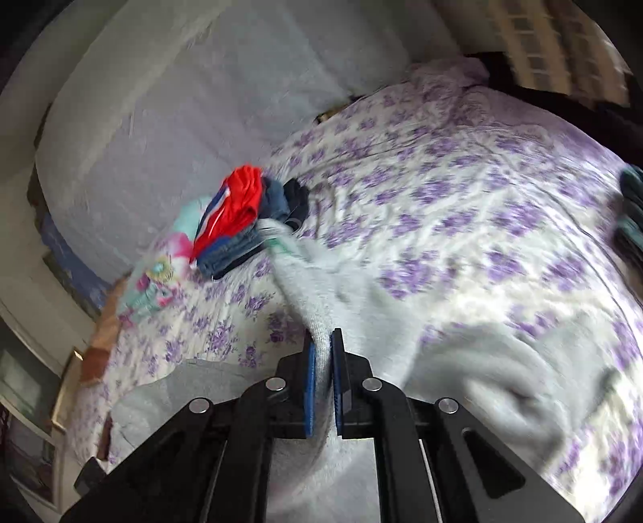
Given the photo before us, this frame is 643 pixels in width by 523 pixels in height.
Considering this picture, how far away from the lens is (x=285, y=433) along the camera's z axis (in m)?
0.062

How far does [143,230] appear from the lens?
0.878 meters

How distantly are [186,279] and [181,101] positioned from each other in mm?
597

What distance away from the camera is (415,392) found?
0.466 ft

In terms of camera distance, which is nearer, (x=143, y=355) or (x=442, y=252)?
(x=442, y=252)

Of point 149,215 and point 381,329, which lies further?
point 149,215

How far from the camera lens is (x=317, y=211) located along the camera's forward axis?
1.620 feet

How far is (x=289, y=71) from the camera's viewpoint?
1.682 ft

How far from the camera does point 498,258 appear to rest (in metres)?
0.203

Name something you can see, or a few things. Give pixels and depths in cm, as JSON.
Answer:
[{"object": "grey fabric", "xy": [482, 362], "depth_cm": 13.0}]

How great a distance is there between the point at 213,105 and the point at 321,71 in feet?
1.163

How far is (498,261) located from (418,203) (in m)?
0.166

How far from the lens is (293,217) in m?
0.479

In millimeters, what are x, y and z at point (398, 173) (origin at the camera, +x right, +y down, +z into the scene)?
(144, -190, 429)

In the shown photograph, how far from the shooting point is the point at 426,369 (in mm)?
148

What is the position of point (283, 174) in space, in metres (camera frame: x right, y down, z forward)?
(-0.110, -0.276, 0.644)

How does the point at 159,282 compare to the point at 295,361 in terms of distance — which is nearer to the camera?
the point at 295,361

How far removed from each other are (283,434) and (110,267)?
1409 mm
